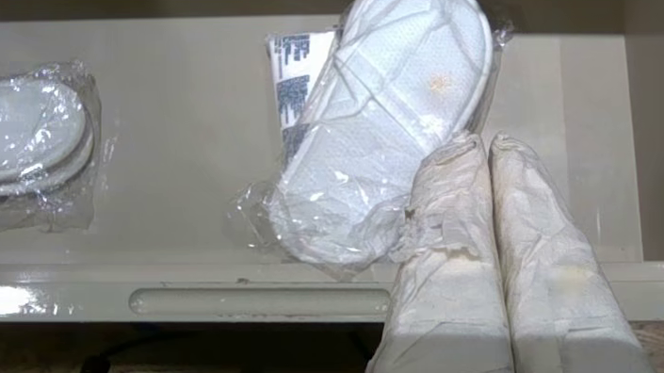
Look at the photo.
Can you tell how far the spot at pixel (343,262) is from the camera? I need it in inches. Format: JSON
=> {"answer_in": 15}
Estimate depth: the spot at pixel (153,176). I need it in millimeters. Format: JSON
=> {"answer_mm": 550}
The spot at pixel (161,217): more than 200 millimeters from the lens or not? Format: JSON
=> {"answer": true}
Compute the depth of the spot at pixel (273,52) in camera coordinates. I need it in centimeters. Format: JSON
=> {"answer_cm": 52}
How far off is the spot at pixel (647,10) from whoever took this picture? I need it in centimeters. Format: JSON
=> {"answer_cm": 43}
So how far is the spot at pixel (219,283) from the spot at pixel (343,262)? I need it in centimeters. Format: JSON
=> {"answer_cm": 8}
